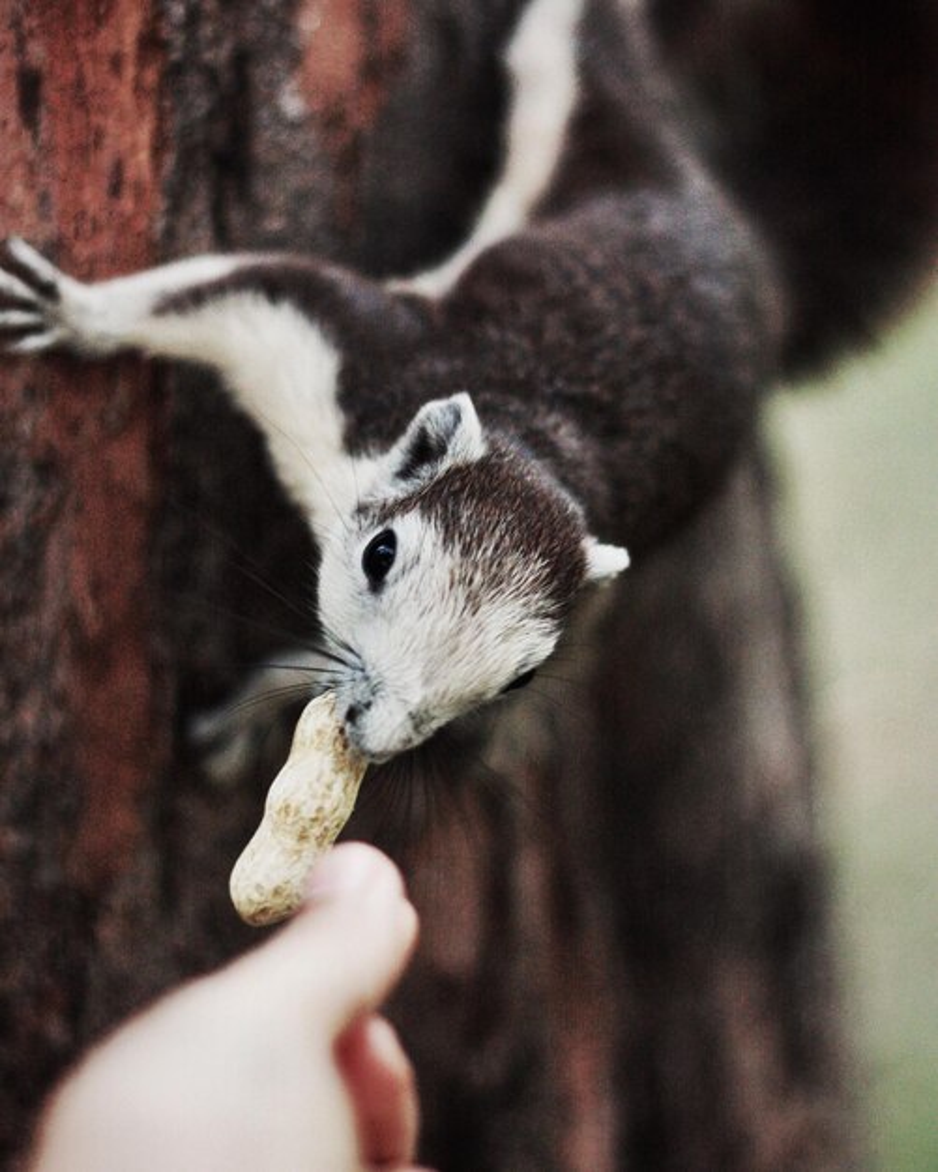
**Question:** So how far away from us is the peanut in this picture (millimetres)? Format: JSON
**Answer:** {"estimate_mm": 344}

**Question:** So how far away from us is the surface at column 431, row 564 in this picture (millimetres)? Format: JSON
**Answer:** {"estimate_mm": 387}

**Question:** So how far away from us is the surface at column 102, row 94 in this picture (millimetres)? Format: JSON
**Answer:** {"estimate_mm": 398}

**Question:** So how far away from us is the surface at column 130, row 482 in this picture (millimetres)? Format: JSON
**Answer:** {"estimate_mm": 425}

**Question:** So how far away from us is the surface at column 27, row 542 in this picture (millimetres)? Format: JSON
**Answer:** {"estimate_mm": 399}

